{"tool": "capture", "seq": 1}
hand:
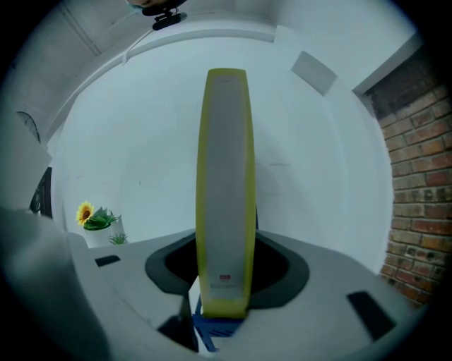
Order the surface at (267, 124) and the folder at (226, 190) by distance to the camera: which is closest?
the folder at (226, 190)

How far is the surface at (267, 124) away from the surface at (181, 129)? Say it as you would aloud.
thirty centimetres

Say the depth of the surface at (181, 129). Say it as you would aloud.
thirty-three centimetres

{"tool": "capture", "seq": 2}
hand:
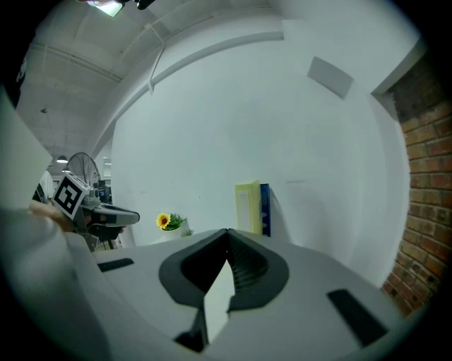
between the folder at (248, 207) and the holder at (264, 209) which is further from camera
the holder

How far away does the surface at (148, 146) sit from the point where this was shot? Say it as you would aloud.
seventy-two centimetres

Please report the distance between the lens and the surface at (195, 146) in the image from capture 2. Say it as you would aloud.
fifty-seven centimetres

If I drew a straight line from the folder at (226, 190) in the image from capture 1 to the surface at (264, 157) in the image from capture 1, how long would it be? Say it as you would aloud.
twenty-eight centimetres

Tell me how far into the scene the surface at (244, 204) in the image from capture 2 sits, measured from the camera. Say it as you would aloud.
twenty-three centimetres

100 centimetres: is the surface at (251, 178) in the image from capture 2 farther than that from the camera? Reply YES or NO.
NO

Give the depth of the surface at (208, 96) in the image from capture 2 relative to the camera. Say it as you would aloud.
fifty-five centimetres

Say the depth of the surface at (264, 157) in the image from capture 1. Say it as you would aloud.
thirty-three centimetres

